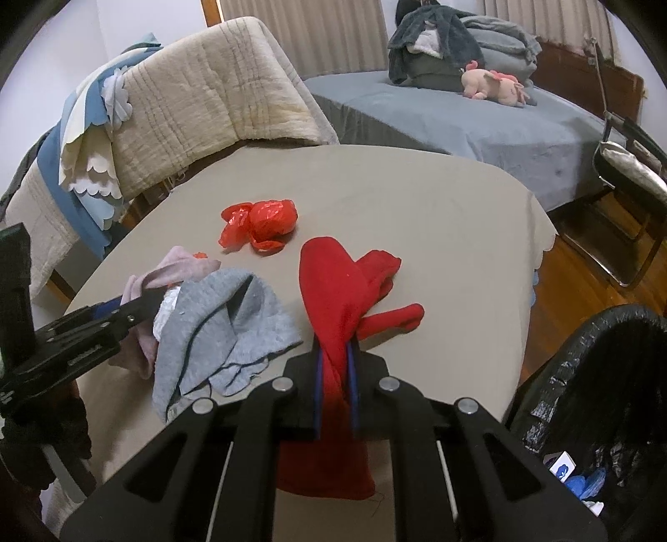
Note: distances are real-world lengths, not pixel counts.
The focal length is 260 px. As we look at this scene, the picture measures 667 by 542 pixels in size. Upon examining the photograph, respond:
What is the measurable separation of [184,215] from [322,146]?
252mm

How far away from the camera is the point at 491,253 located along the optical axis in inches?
7.79

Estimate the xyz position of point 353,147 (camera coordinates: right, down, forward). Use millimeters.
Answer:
(30, -200, 371)

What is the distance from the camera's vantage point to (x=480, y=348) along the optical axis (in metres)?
0.149

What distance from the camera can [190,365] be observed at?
14.5 centimetres

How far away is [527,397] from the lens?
4.36 inches

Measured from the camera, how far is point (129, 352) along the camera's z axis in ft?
0.480

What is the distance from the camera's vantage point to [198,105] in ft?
1.161

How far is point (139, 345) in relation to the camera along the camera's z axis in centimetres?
15.4

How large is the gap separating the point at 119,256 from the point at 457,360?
480 millimetres

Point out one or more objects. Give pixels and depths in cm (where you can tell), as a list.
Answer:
- bed (479, 124): 51.1 cm
- red sock (333, 287): 12.0 cm
- pink plush toy (495, 85): 67.8 cm
- black-lined bin (604, 375)

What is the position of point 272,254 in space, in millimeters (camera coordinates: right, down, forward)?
(-60, -19, 242)

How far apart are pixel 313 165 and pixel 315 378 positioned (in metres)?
0.329

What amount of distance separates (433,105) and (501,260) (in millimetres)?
737

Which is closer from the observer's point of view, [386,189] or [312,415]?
[312,415]

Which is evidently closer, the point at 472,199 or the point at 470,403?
the point at 470,403

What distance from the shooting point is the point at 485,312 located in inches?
6.48

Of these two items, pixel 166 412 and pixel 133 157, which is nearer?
pixel 166 412
